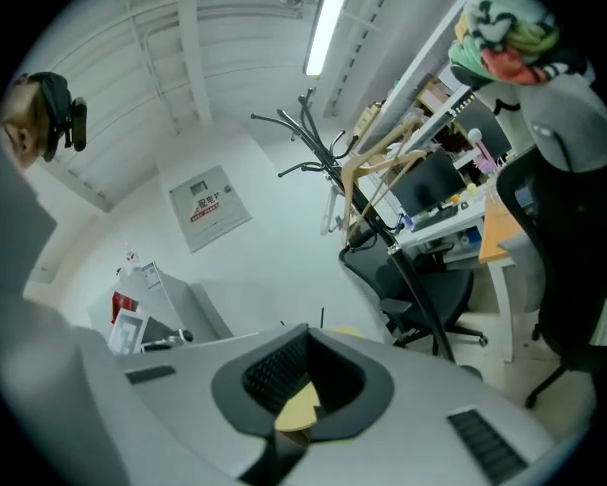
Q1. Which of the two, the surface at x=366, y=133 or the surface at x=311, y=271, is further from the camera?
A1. I think the surface at x=366, y=133.

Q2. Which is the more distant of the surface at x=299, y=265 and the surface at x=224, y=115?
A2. The surface at x=224, y=115 lies farther out.

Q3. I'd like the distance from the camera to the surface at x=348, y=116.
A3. The depth is 202.6 cm.

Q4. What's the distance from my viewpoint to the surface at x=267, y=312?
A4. Close to 91.0 cm.

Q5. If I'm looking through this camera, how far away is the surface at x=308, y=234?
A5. Around 112.4 cm.

